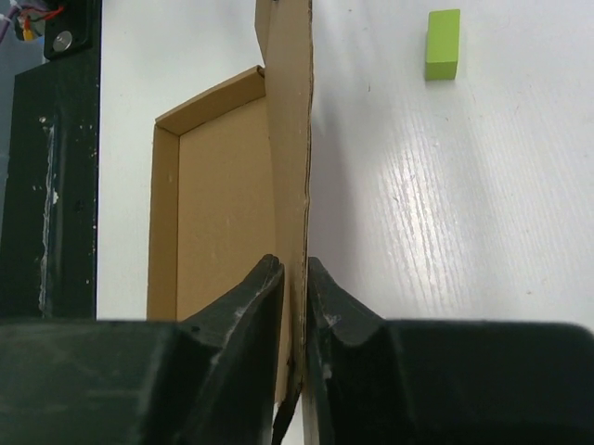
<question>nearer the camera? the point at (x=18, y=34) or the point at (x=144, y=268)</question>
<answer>The point at (x=144, y=268).</answer>
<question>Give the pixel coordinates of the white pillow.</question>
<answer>Not visible.</answer>
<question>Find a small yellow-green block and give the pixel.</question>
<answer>(x=443, y=44)</answer>
